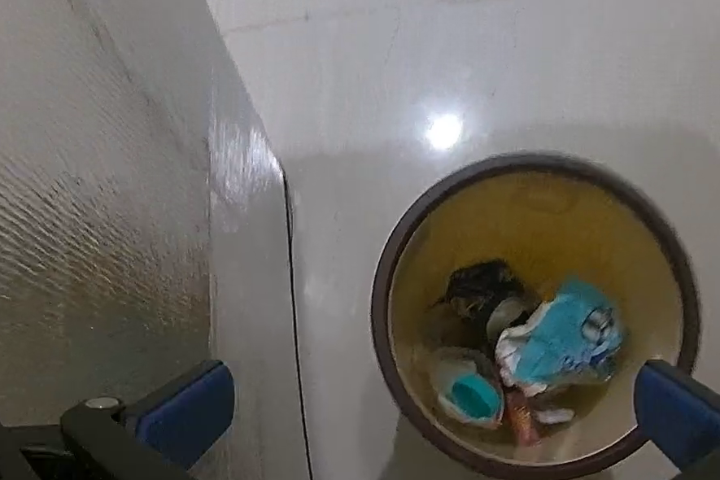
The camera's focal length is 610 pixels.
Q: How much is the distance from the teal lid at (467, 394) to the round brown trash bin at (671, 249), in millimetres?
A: 240 mm.
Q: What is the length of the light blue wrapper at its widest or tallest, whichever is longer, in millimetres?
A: 126 mm.
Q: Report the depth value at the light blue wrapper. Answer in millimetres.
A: 535 mm.
